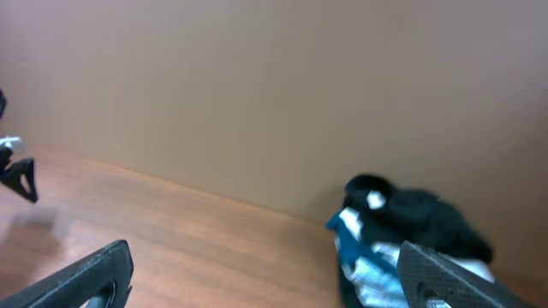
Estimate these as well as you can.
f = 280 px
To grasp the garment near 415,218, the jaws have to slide right.
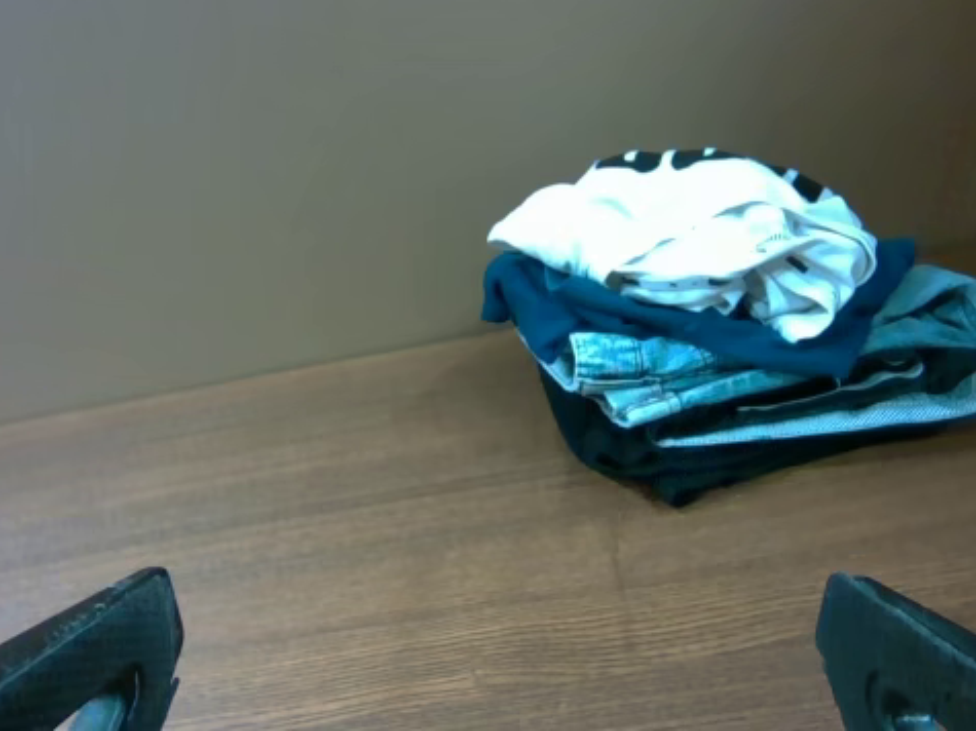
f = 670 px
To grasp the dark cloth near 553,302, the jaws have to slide right.
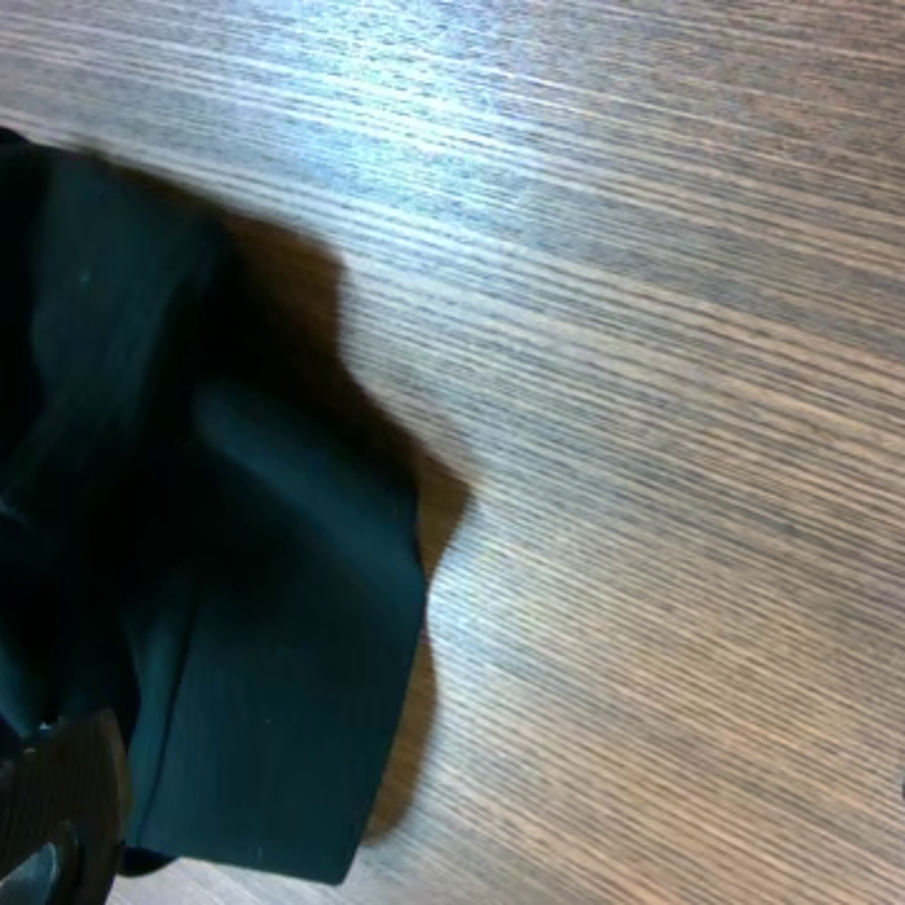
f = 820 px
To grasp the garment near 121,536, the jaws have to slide left.
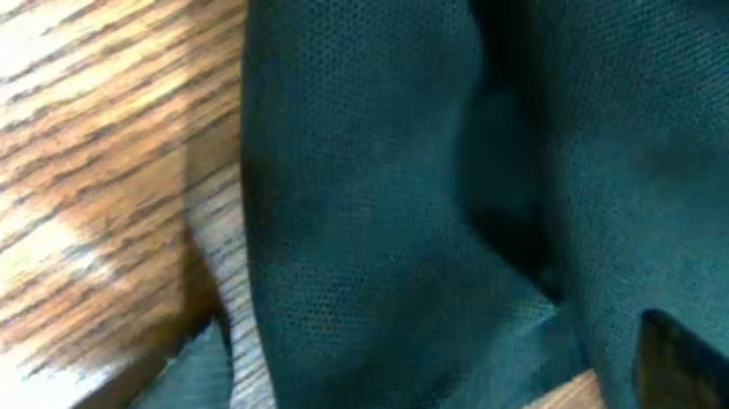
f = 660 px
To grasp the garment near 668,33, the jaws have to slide right.
